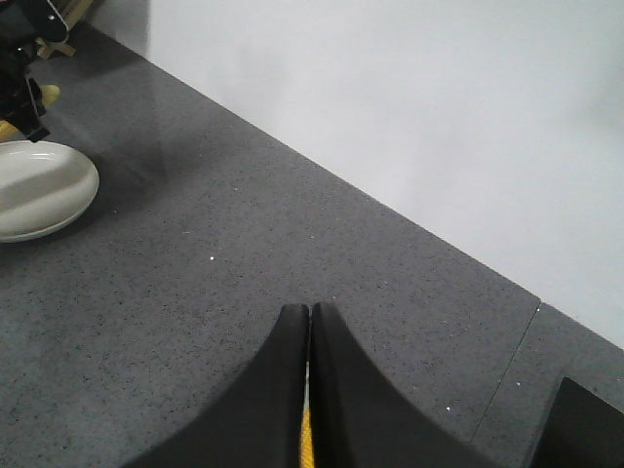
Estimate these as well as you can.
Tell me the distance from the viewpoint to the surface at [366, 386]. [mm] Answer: 79
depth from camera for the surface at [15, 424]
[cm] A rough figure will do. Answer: 44
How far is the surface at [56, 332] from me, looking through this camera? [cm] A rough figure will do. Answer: 51
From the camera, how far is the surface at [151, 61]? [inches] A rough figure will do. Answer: 38
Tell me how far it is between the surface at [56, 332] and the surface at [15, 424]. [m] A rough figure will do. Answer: 0.10
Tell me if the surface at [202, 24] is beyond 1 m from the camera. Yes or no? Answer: No
